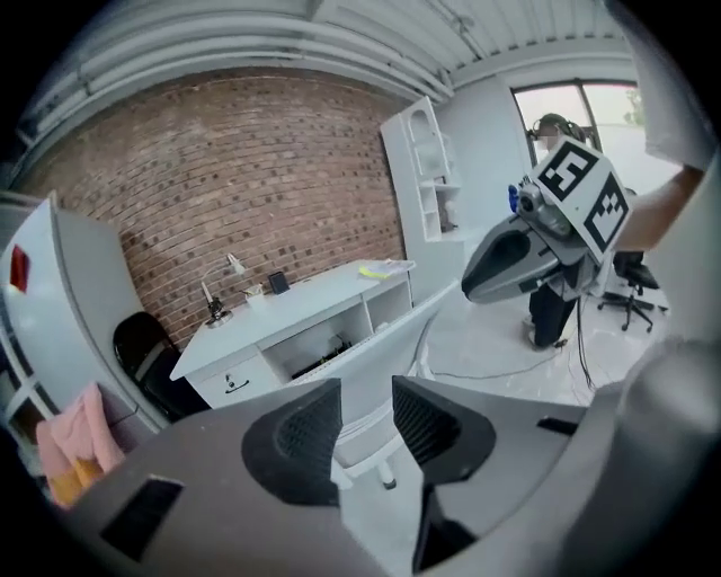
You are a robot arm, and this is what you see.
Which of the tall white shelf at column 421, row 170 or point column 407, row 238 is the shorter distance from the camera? tall white shelf at column 421, row 170
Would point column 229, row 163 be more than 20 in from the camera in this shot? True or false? true
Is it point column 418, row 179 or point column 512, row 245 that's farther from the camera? point column 418, row 179
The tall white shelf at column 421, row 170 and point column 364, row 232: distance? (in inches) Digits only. 28.5
